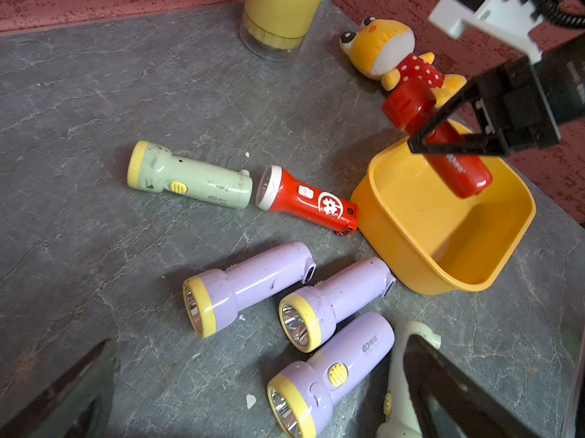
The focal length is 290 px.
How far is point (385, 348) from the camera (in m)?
0.250
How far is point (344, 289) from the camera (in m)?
0.264
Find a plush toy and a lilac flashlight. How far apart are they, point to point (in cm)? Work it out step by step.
Plush toy: at (379, 48), depth ≈ 47.8 cm
Lilac flashlight: at (314, 385), depth ≈ 21.1 cm
Gap in the image plane ≈ 38.8 cm
Depth gap = 47.8 − 21.1 = 26.7 cm
Distance = √(gap in the image plane² + depth gap²) = √(38.8² + 26.7²) = 47.1 cm
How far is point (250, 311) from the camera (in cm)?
26.8
